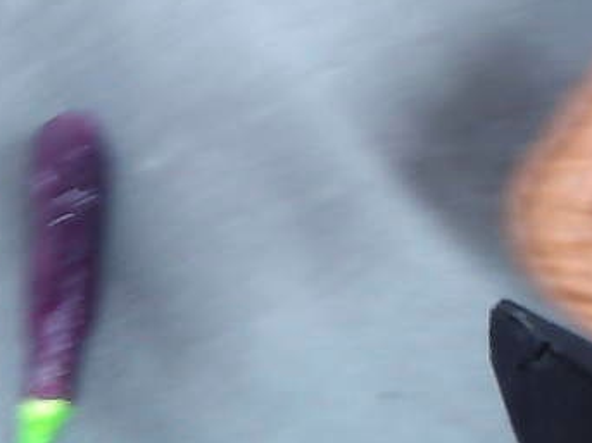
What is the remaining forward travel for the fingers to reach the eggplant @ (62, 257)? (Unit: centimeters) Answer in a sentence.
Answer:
The along-axis distance from the fingertips to the eggplant @ (62, 257) works out to 22.8 cm.
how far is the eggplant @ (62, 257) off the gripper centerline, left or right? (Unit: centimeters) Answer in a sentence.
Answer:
The side-to-side move that centers the gripper on the eggplant @ (62, 257) is 8.4 cm left.
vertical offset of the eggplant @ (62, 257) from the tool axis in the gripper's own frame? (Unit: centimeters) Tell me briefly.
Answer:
It's 10.1 cm down.
